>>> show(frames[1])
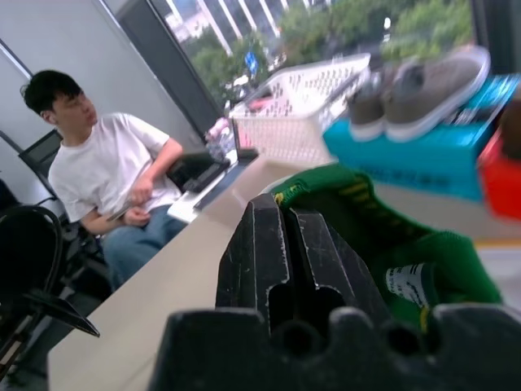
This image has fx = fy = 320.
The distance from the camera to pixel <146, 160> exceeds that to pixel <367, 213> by 166.9 cm.
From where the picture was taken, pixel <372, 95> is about 38.6 cm away.
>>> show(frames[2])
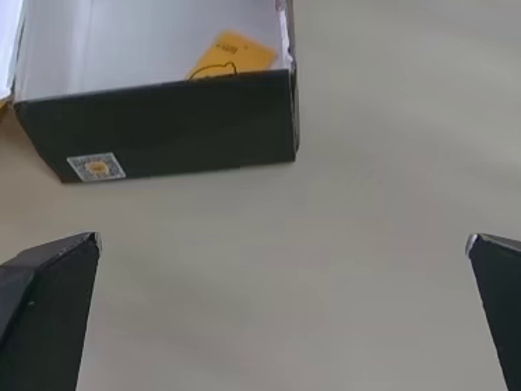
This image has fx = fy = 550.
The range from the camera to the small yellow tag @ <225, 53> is 27.8 cm.
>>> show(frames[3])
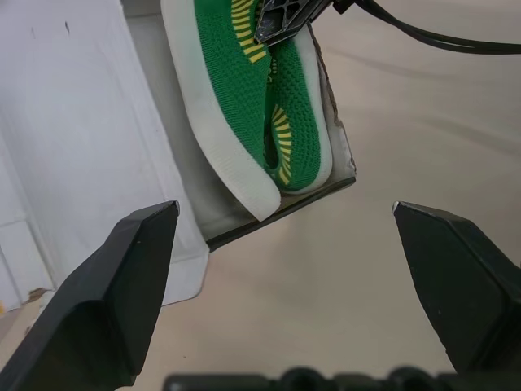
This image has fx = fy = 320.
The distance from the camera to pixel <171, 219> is 9.7 cm.
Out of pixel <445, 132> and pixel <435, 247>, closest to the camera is pixel <435, 247>.
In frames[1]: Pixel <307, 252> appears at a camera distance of 6.9 cm.
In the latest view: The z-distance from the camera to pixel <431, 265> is 8.3 cm.
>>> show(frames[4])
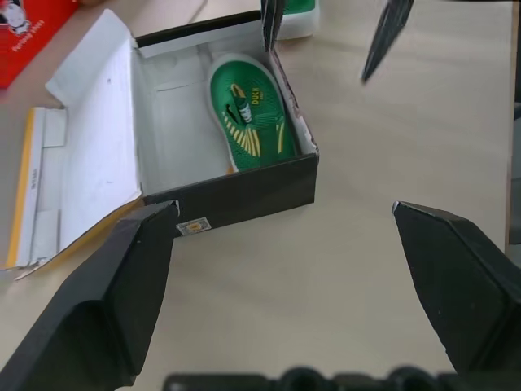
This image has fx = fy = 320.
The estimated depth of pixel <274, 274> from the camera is 23.9 cm.
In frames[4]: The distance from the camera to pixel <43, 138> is 32.3 cm.
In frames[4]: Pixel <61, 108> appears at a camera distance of 34.6 cm.
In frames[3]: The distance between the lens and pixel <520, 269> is 6.4 cm.
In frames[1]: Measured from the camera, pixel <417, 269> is 11.1 cm away.
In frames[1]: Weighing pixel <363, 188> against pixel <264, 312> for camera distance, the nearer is pixel <264, 312>.
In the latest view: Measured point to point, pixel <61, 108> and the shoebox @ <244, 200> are 25.2 cm apart.
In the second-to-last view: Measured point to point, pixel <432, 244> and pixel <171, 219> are 7.3 cm apart.
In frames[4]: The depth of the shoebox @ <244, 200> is 23.4 cm.
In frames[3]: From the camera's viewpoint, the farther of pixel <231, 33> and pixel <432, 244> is pixel <231, 33>.
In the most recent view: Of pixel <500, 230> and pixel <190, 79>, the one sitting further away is pixel <190, 79>.
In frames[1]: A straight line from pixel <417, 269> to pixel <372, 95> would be 32.3 cm long.
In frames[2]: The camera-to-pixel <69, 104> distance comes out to 24.0 cm.
